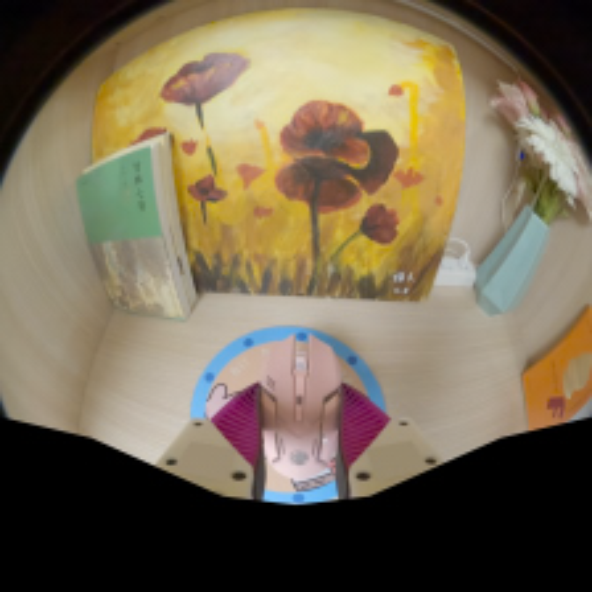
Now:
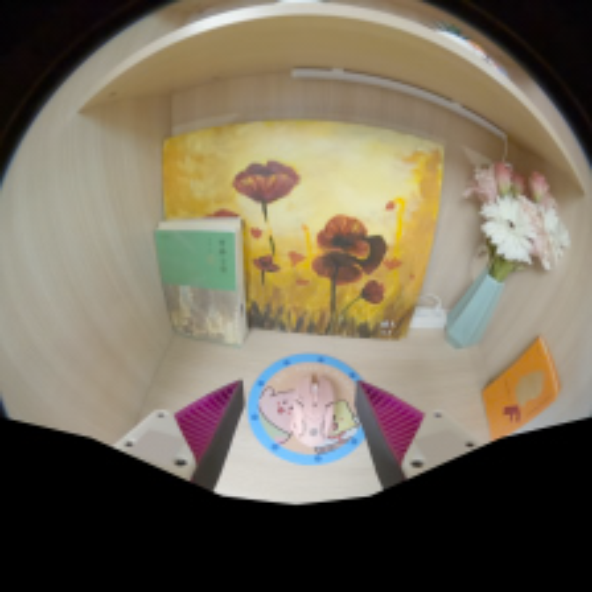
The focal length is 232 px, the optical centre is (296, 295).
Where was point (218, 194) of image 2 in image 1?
[143, 112]
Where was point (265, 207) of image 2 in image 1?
[200, 109]
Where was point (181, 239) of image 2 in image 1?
[97, 179]
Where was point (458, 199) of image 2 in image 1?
[482, 115]
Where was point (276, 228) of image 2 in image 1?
[215, 134]
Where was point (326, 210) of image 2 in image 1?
[293, 96]
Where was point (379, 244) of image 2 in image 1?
[385, 145]
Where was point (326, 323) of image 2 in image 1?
[307, 278]
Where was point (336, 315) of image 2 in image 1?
[323, 264]
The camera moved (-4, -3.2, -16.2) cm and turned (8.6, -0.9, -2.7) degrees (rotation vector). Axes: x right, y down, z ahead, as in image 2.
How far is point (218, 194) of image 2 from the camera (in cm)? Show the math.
Match in image 1: (143, 112)
Lens distortion: too large to triangulate
Estimated depth ≈ 35.5 cm
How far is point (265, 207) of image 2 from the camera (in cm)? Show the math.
Match in image 1: (200, 109)
Lens distortion: too large to triangulate
Estimated depth ≈ 35.8 cm
